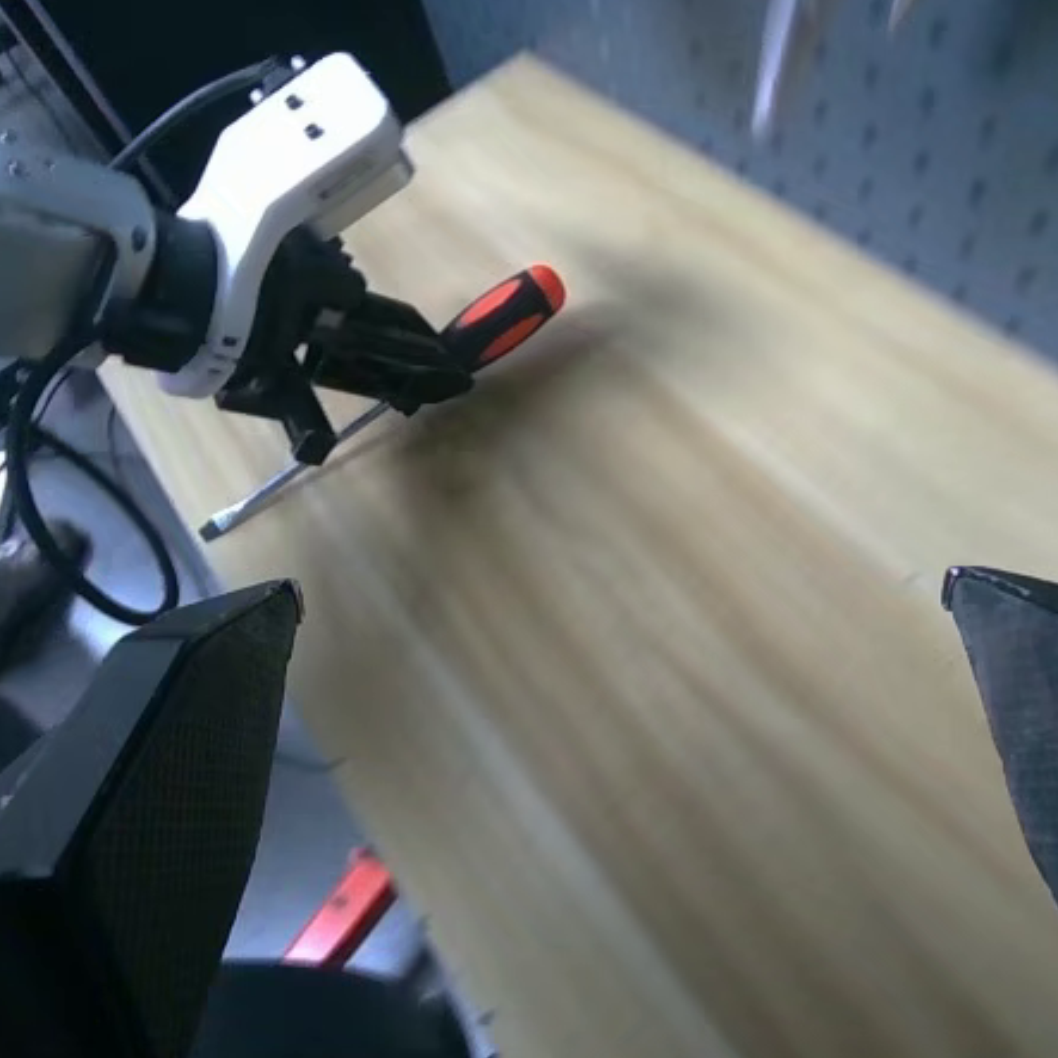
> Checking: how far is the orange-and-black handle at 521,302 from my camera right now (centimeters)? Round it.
The orange-and-black handle at 521,302 sits about 38 cm away.
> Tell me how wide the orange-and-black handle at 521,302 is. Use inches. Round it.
Something like 1 in.
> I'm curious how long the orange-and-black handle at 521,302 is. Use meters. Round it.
I'd put the orange-and-black handle at 521,302 at 0.05 m.
